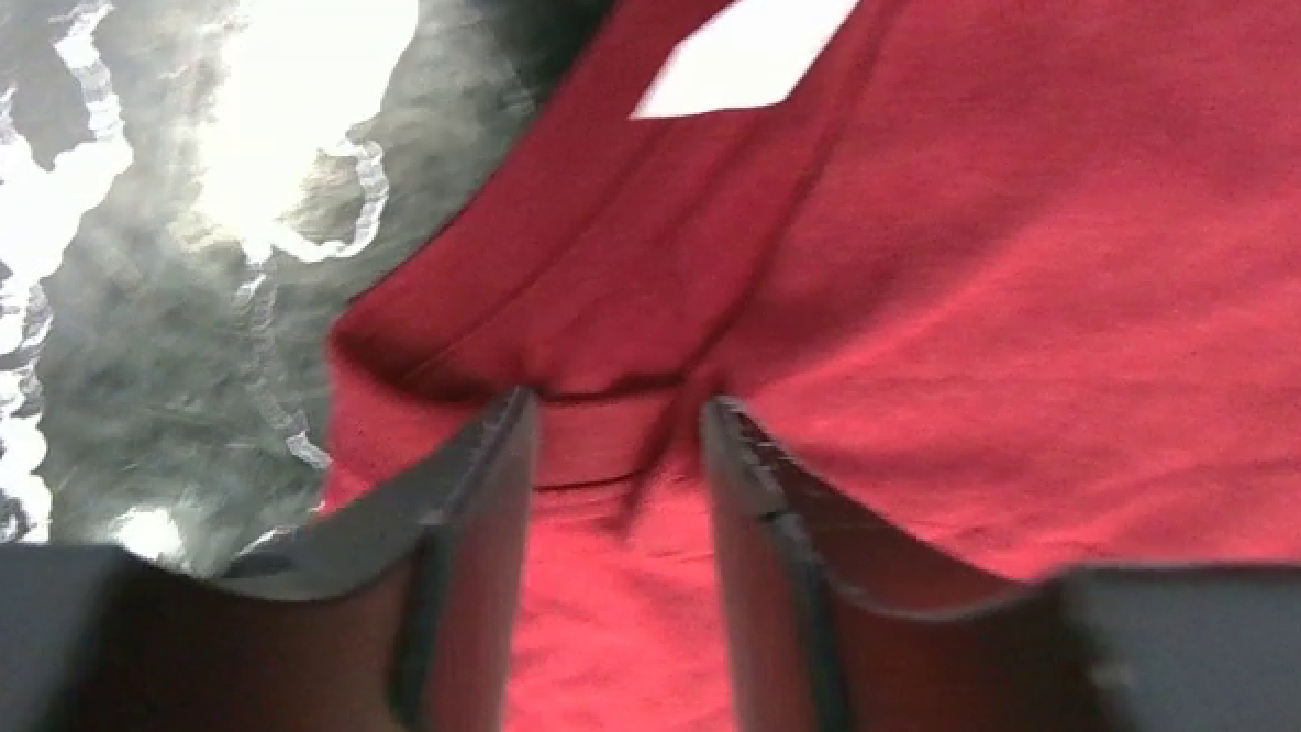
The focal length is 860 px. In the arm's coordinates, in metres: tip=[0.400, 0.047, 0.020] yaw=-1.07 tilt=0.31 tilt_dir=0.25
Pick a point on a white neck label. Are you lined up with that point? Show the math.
White neck label: at (781, 36)
Going straight down, the gripper lands at: (617, 406)
Error right in the picture ≈ 0.023 m
Error up in the picture ≈ 0.064 m
Picture right, in the arm's axes = (cos(yaw), sin(yaw)) = (cos(-1.07), sin(-1.07)) = (0.480, -0.877)
Picture up, in the arm's axes = (-sin(yaw), cos(yaw)) = (0.877, 0.480)
Move = error right × picture right + error up × picture up = 0.023 × (0.480, -0.877) + 0.064 × (0.877, 0.480) = (0.067, 0.011) m
Goal = tip + move = (0.400, 0.047) + (0.067, 0.011) = (0.467, 0.058) m
Distance to move = √(0.067² + 0.011²) = 0.068 m
Lined up (within 0.02 m)? 0.068 ≥ 0.02, so no
